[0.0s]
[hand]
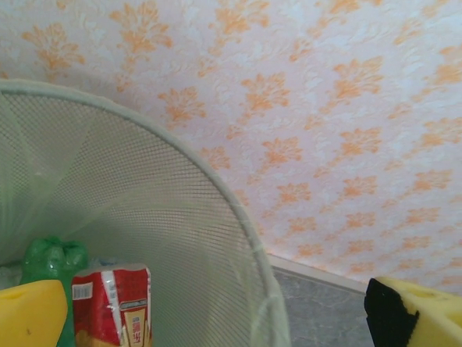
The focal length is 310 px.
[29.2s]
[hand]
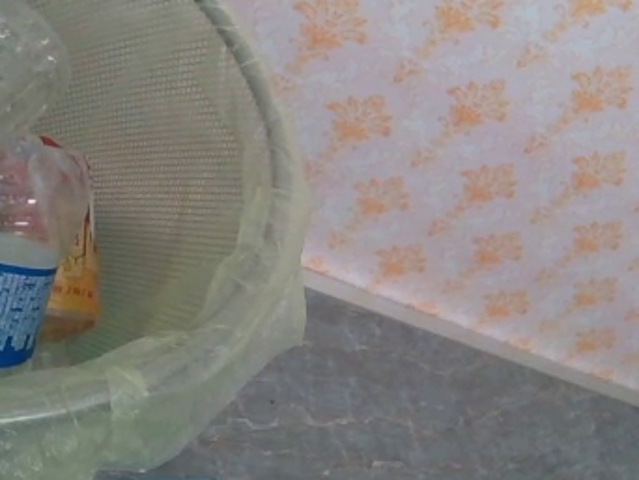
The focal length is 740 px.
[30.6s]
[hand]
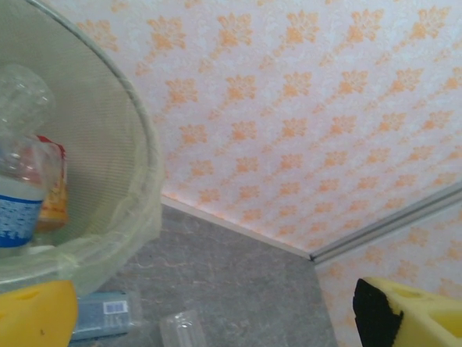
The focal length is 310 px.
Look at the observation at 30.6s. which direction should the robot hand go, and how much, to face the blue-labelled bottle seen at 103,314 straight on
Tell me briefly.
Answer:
Correction is 140 mm to the left and 252 mm down.
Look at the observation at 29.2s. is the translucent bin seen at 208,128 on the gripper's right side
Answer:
no
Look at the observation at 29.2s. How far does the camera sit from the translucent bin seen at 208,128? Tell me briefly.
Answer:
Maybe 337 mm.
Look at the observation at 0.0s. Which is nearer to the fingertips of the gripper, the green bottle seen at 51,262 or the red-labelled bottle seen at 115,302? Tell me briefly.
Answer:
closer: the red-labelled bottle
